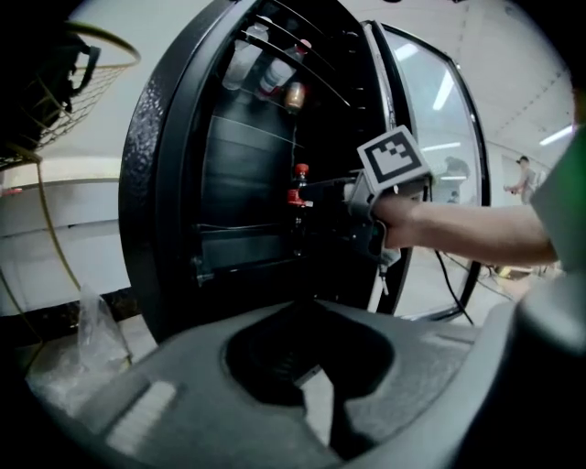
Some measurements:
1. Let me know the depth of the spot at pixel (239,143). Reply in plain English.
13.1 inches.
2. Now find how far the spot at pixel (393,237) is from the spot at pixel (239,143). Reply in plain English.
My estimate is 16.7 inches.
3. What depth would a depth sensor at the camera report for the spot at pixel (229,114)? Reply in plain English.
The spot at pixel (229,114) sits about 11.5 inches away.
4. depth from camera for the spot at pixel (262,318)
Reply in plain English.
About 3.1 inches from the camera.
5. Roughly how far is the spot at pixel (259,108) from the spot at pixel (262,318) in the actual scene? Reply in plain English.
Straight line: 20.4 inches.
